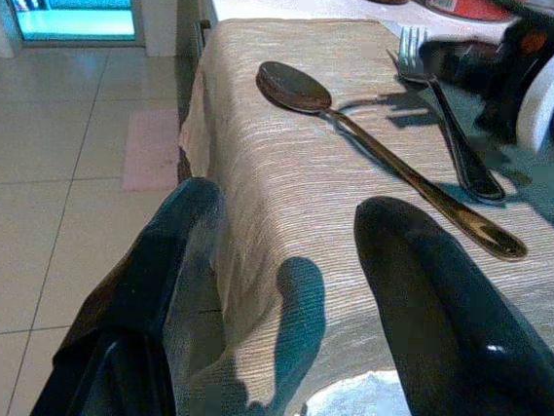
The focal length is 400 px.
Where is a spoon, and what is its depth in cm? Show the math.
Location: (369, 142)
Endpoints: (259, 67), (527, 253)
Span in the image = √((527 - 259)² + (253 - 67)²) = 326 px
Actual span ≈ 19.9 cm
Distance from the camera = focal length × actual span / span in the image = 400 × 19.9 / 326 = 24.4 cm
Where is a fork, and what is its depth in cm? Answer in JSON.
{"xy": [454, 138], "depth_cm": 24.3}
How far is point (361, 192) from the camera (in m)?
0.20
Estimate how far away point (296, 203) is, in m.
0.19
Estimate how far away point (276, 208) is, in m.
0.19
